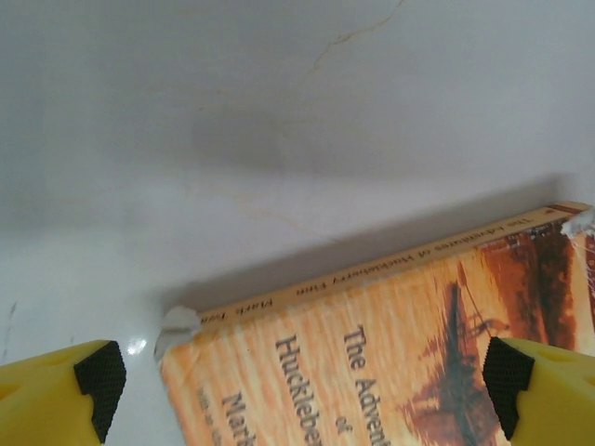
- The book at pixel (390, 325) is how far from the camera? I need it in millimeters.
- Close to 134 millimeters.
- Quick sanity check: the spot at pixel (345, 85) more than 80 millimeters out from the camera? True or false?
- True
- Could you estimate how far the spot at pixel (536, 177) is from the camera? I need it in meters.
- Roughly 0.153 meters.
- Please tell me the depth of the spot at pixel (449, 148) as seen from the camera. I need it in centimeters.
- Roughly 14.4 centimeters.
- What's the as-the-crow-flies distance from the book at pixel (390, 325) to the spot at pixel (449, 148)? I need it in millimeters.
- Somewhere around 73 millimeters.
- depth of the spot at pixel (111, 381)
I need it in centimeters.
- Roughly 9.0 centimeters from the viewpoint.
